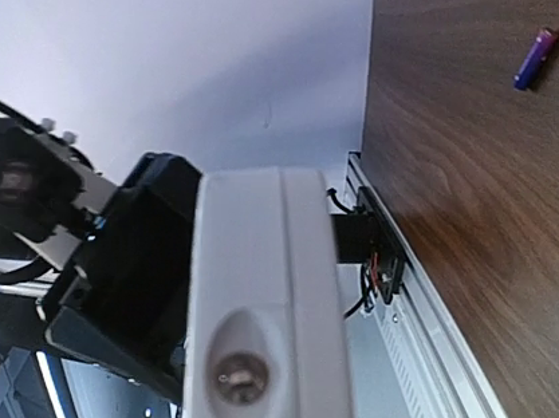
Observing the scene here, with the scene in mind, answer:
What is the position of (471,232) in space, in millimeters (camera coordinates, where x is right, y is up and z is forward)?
(144, -19, 322)

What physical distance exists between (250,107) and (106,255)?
53.5 centimetres

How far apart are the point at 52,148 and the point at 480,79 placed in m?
0.283

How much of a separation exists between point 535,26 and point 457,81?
11.6cm

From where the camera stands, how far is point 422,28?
41.0 centimetres

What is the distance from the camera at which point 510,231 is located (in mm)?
268

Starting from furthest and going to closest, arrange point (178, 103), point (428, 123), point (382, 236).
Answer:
1. point (178, 103)
2. point (382, 236)
3. point (428, 123)

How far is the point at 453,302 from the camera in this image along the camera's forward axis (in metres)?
0.348

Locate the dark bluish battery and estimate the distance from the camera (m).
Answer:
(535, 56), 0.217 m

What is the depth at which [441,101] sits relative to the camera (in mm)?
376

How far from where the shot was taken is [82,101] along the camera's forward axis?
68.3 centimetres

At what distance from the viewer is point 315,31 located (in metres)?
0.644

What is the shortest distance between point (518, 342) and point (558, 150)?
0.118 m

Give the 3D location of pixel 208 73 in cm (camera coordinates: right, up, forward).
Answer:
(-10.8, 20.8, 66.9)

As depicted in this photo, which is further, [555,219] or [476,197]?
[476,197]

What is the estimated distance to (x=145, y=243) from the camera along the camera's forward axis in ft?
0.653

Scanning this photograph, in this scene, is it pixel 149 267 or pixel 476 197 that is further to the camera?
pixel 476 197

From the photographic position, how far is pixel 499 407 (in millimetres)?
257
